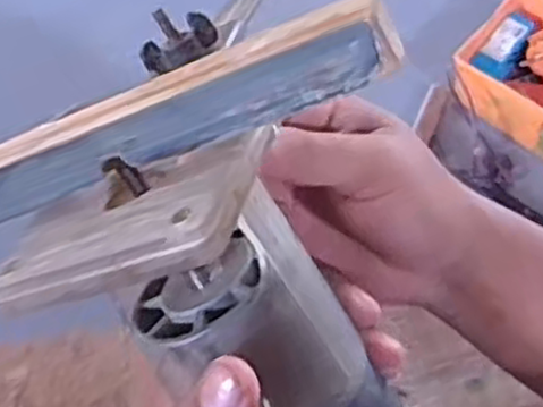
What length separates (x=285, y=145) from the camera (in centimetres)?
33.9

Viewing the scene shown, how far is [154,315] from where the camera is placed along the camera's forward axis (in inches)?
12.41

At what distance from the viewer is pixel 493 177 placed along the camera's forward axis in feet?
2.810

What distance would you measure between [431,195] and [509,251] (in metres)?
0.053

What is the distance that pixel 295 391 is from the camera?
306 millimetres

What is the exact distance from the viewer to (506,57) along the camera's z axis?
86.6cm

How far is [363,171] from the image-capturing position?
0.345 m

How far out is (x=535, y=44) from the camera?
84.8cm

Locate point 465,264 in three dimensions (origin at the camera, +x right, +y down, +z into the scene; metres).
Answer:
(0.088, 0.027, 0.379)

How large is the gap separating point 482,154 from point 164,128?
64.1cm

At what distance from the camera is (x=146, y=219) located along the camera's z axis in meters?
0.261

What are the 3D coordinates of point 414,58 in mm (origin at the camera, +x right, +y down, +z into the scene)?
(166, -167, 963)

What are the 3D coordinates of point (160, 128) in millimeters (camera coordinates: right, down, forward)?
(-34, -24, 274)

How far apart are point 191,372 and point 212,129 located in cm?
8.1

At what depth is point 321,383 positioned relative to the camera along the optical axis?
0.309 m
